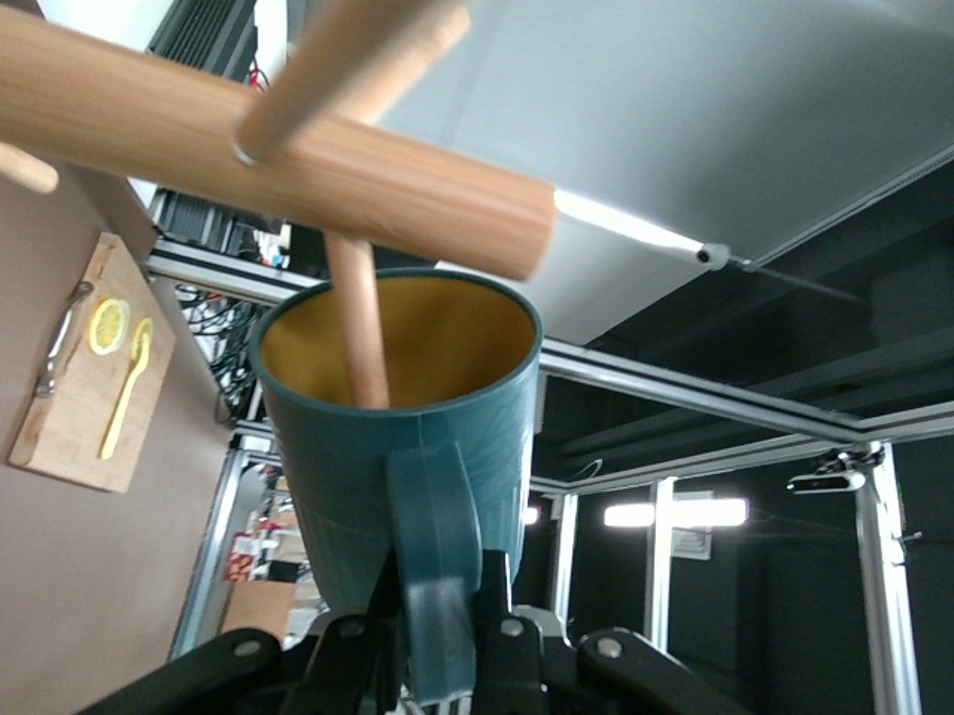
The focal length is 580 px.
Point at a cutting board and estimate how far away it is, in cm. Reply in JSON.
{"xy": [61, 435], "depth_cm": 56.3}
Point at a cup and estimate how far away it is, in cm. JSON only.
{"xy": [422, 477], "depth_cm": 12.5}
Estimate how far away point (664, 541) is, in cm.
148.1
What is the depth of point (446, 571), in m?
0.12
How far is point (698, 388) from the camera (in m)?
0.92
